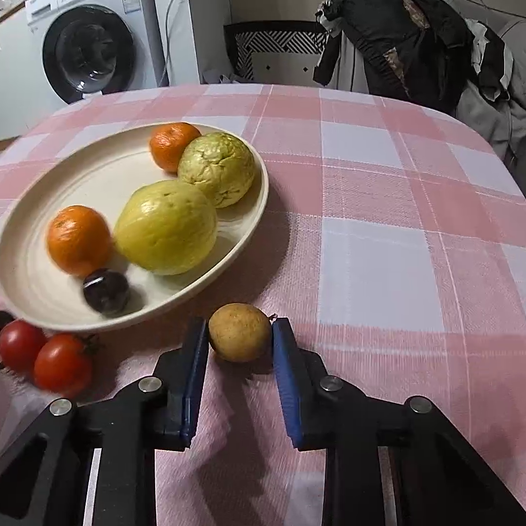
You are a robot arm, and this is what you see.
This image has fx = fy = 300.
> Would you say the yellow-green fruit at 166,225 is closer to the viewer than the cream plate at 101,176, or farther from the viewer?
closer
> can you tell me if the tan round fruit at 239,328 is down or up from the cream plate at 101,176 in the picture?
down
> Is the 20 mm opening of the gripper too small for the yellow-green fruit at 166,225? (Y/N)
Y.
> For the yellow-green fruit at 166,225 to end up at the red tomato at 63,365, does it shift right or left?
left
